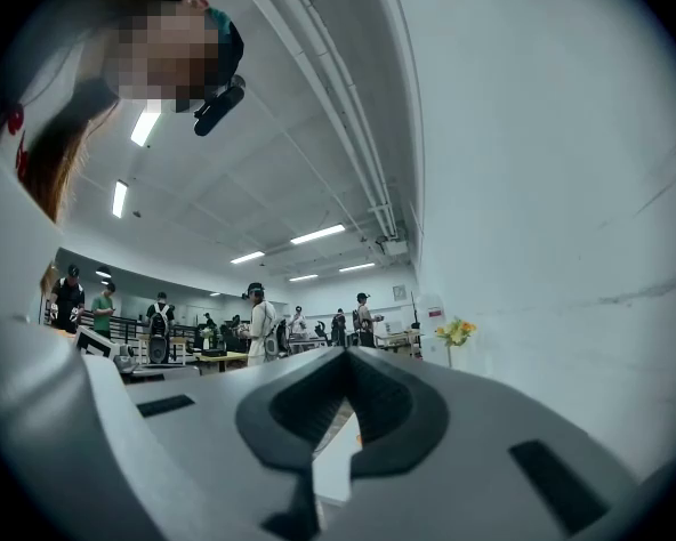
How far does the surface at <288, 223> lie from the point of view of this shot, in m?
4.19
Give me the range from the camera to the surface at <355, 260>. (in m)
5.61
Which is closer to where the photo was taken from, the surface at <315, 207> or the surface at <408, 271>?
surface at <315, 207>
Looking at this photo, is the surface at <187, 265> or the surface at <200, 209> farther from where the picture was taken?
surface at <187, 265>
